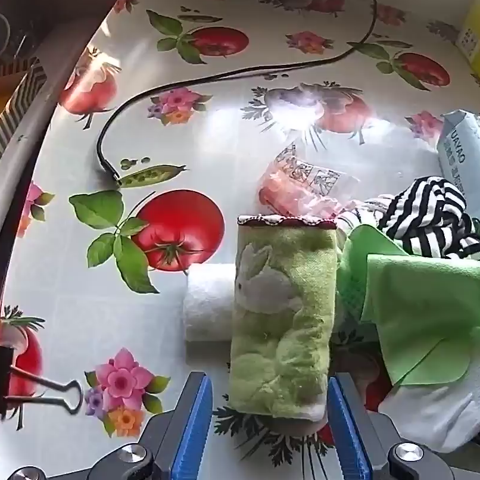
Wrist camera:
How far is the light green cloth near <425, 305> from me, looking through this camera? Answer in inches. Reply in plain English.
In camera coordinates, the light green cloth near <425, 305> has a depth of 7.7 in.
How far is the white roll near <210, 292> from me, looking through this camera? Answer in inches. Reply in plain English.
In camera coordinates, the white roll near <210, 292> has a depth of 8.7 in.
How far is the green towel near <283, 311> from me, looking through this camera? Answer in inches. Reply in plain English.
In camera coordinates, the green towel near <283, 311> has a depth of 7.5 in.
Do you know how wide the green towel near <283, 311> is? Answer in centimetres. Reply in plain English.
The span of the green towel near <283, 311> from edge to edge is 5.5 cm.
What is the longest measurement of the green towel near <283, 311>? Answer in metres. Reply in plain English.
Judging from the image, the green towel near <283, 311> is about 0.104 m long.
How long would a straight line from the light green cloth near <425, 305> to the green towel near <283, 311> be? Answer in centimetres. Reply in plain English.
Straight-line distance, the light green cloth near <425, 305> to the green towel near <283, 311>: 8.2 cm.
